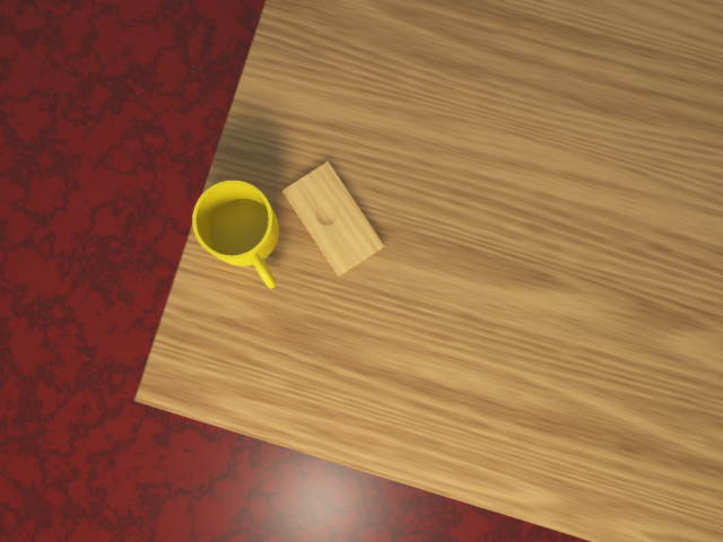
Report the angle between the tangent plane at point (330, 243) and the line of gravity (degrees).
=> 90 deg.
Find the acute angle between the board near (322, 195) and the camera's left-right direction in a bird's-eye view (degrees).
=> 57 deg.
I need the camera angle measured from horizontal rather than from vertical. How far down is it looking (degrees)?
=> 84 deg.
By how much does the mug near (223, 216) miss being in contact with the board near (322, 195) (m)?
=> 0.021 metres.
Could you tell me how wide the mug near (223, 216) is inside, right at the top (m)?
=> 0.075 metres.
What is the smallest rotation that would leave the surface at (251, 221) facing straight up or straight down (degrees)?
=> 0 deg.
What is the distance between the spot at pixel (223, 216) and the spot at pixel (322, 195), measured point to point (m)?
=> 0.114 metres.
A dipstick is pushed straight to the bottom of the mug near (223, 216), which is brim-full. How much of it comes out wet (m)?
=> 0.069 metres.
